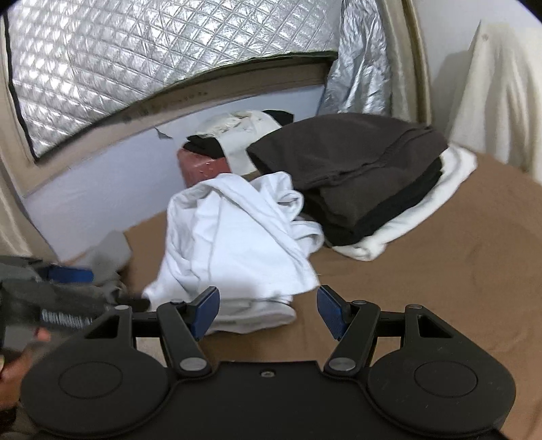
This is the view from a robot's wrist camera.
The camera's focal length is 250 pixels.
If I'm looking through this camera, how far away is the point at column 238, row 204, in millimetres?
331 mm
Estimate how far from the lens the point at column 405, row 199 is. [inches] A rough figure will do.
15 in
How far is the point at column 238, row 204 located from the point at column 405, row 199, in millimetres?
279 mm
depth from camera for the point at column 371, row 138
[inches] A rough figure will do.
16 in
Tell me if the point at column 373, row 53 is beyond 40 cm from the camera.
yes
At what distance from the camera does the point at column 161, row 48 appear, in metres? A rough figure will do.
0.62 m
